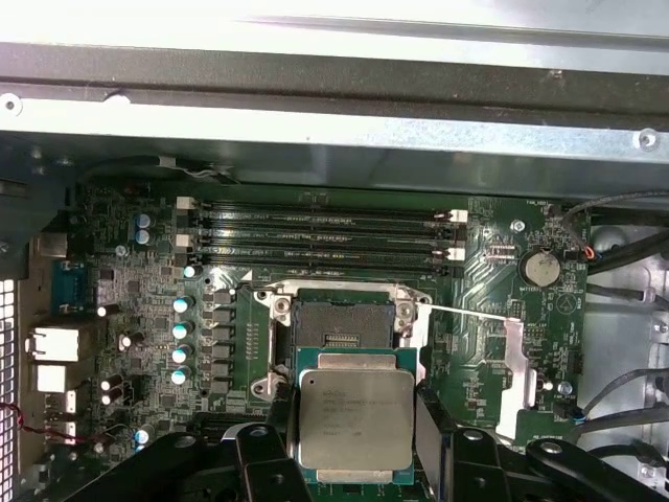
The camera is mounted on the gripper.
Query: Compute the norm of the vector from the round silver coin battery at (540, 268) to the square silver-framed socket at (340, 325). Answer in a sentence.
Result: In the real scene, the round silver coin battery and the square silver-framed socket are separated by 0.120m, point to point.
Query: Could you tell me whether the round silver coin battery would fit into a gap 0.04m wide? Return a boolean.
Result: true
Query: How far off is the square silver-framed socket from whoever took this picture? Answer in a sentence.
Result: The camera is separated from the square silver-framed socket by 0.240m.
